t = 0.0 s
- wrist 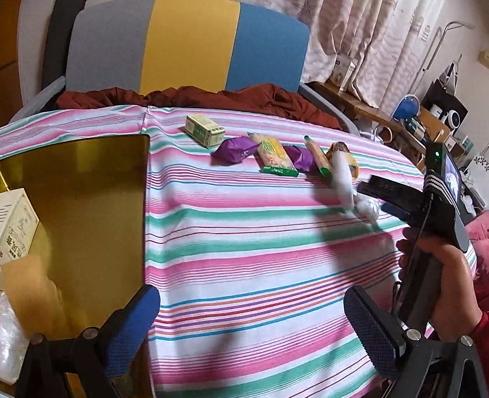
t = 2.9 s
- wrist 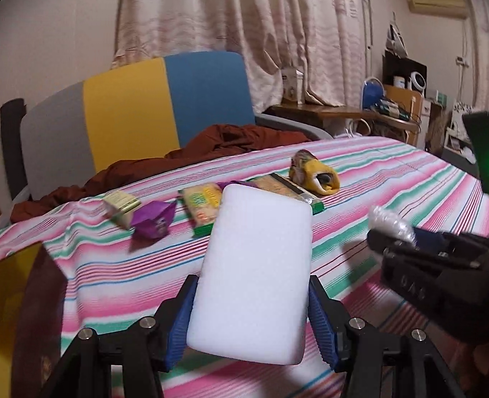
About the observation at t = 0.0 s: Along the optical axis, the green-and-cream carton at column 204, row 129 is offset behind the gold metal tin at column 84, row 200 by 4.3 in.
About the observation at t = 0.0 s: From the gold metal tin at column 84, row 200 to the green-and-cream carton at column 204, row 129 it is 8.0 in.
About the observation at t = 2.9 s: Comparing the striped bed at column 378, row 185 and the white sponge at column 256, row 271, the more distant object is the striped bed.
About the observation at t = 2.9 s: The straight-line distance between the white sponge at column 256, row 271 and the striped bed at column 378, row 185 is 12.4 in.
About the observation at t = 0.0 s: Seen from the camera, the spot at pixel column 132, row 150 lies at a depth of 9.9 in.
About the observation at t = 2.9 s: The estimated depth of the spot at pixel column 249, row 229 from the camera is 4.5 in.
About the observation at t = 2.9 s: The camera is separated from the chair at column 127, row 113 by 30.1 in.
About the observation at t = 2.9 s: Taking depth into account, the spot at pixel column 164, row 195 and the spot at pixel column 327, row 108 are 41.9 in apart.
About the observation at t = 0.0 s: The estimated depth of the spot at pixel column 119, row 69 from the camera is 27.7 in.
